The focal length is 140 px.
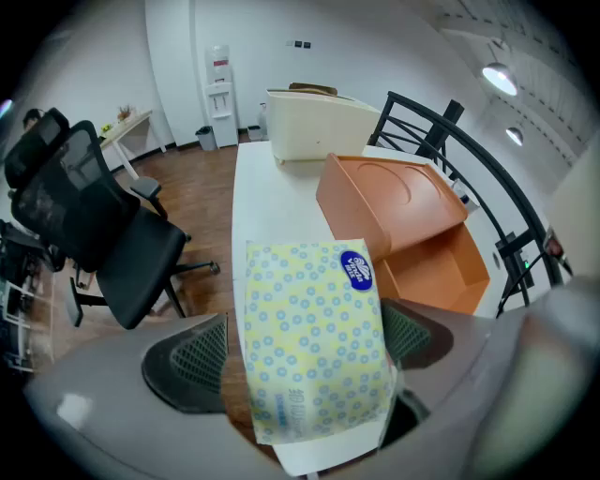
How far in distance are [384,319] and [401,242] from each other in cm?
8.1

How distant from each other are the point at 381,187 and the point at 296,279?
15.9 cm

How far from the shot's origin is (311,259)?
76 millimetres

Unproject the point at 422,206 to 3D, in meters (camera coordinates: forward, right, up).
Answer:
(0.154, 0.161, 0.043)

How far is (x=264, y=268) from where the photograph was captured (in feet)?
0.23

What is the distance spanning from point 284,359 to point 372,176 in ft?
0.68

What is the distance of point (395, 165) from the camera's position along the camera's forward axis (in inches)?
7.92

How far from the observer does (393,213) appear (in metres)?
0.14

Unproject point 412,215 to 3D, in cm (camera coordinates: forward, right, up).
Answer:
(14.2, 13.1, 2.8)

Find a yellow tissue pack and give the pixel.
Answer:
[314,348]

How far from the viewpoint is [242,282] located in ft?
0.49

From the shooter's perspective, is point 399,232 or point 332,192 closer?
point 399,232

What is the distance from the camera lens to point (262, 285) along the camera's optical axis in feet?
0.21

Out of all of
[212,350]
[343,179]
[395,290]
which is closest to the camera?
[212,350]

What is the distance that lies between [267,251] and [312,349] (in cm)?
5.4

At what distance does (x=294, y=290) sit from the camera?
0.07 metres

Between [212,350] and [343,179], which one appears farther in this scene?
[343,179]

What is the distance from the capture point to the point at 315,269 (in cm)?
7.3
